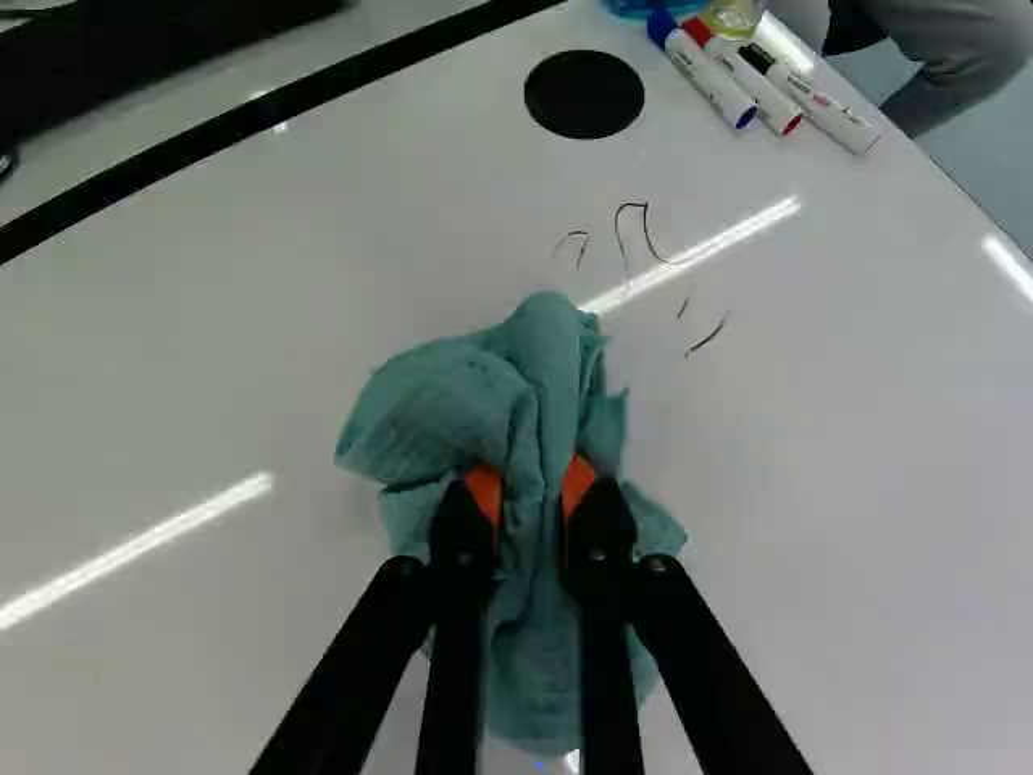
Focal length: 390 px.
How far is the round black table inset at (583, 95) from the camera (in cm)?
29.7
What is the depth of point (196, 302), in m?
0.246
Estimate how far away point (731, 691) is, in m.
0.088
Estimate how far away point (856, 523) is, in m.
0.209
